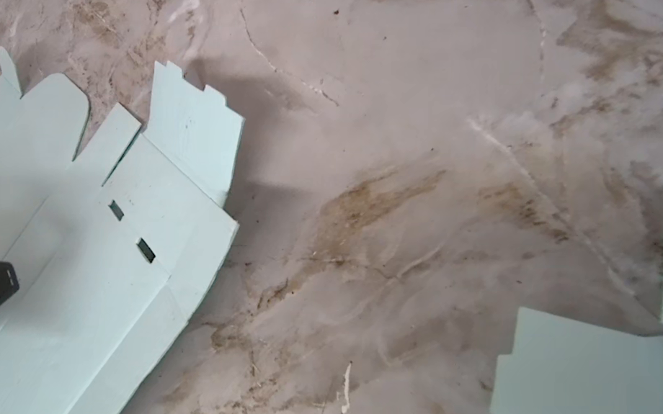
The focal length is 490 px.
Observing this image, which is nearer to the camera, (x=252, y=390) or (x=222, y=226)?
(x=252, y=390)

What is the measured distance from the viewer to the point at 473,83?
0.747ft

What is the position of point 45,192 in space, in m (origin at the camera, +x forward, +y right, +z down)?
(0.308, -0.196, -0.009)

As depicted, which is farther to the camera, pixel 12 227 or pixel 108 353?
pixel 12 227

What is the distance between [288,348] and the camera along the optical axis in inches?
8.26

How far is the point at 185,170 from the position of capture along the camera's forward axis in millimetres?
263

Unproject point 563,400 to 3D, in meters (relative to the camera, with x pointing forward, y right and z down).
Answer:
(0.162, 0.072, 0.058)

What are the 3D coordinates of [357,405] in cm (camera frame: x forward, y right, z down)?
(19.2, 0.9, 7.4)

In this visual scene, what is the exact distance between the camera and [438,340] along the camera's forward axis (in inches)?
7.55

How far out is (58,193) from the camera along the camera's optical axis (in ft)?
0.99

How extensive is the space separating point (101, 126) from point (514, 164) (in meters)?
0.25

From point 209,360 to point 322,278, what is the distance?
6.6cm

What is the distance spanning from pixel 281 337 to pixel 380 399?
0.05 m

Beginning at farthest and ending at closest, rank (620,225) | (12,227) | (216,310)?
(12,227), (216,310), (620,225)

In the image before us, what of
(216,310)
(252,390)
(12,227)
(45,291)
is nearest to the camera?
(252,390)

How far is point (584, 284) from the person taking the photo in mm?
184

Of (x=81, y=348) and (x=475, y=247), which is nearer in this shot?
(x=475, y=247)

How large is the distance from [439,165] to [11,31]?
390mm

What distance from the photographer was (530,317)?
0.17 metres

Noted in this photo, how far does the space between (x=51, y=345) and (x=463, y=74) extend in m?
0.26

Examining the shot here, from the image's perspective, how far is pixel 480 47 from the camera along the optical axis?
233mm

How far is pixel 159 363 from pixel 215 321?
1.45 inches

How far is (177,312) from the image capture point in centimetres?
23.1
